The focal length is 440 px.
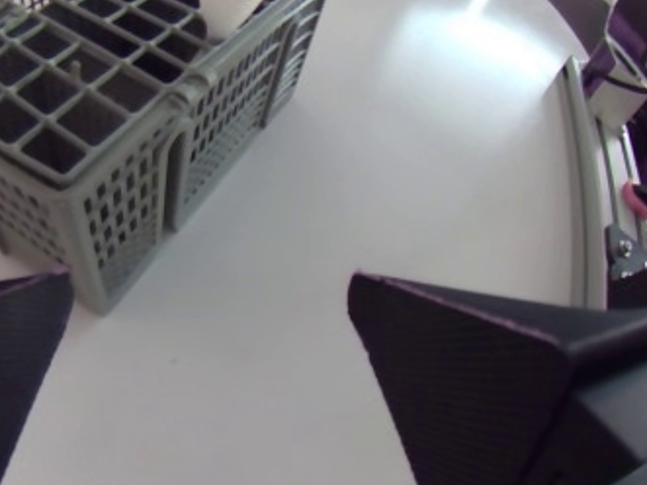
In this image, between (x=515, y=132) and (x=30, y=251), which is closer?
(x=30, y=251)

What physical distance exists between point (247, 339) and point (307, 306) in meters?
0.039

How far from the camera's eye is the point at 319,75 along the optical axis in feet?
1.103

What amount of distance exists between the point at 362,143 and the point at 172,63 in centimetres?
19.8

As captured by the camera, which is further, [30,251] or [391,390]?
[30,251]

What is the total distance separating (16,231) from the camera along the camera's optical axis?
0.160m

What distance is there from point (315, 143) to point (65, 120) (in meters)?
0.201

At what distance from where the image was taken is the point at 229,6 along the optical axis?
5.18 inches

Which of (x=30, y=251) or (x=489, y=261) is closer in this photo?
(x=30, y=251)

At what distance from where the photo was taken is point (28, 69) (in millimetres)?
114

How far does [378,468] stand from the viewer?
213mm

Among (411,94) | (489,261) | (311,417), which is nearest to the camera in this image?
(311,417)

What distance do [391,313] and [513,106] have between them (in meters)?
0.398

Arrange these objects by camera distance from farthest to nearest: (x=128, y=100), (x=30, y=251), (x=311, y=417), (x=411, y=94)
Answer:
(x=411, y=94) → (x=311, y=417) → (x=30, y=251) → (x=128, y=100)

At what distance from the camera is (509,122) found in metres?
0.396

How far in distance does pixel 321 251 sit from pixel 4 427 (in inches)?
8.22

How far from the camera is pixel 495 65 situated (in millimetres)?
445

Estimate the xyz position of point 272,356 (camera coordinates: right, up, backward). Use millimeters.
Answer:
(-24, -59, -223)

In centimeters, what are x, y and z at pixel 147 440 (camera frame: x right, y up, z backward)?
(-7.5, -9.6, -18.2)

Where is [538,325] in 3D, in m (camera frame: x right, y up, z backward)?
(0.030, -0.012, -0.056)

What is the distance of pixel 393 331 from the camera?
0.094 metres

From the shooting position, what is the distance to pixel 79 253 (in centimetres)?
13.2

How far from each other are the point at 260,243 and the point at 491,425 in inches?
7.91
